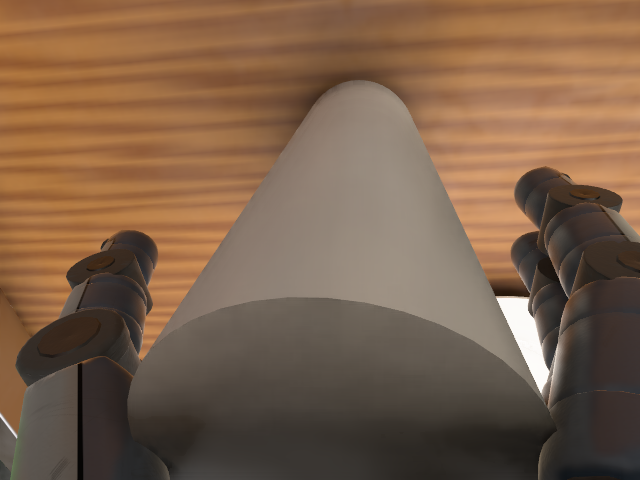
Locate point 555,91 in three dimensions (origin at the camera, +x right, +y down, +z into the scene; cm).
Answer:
(12.6, -8.0, 19.8)

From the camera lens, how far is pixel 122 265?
0.106m

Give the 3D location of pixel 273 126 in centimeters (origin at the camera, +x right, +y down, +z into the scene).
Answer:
(-2.7, -6.5, 21.1)

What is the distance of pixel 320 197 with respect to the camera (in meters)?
0.064

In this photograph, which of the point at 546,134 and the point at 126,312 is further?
the point at 546,134

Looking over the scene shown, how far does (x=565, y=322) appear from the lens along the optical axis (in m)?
0.064

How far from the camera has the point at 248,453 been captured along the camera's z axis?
57mm

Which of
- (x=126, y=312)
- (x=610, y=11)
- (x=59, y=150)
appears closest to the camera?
(x=126, y=312)

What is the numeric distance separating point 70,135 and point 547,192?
0.800 feet

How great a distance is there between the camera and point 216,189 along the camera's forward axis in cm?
23.0

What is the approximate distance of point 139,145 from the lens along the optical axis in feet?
0.716

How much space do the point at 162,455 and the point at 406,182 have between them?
0.217 ft

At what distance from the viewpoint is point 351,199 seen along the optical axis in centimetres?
6.2

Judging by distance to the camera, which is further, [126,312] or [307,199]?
[126,312]

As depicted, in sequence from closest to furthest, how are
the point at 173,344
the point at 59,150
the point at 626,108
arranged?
the point at 173,344
the point at 626,108
the point at 59,150

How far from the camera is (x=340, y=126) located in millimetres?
107

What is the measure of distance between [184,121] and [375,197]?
0.594 ft

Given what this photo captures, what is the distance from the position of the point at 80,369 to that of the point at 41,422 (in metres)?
0.011

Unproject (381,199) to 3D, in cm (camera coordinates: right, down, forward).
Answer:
(1.1, -0.7, 6.4)

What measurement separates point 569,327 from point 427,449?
0.032 metres

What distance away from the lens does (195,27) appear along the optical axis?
188 millimetres

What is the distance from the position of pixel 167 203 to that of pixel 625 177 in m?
0.280
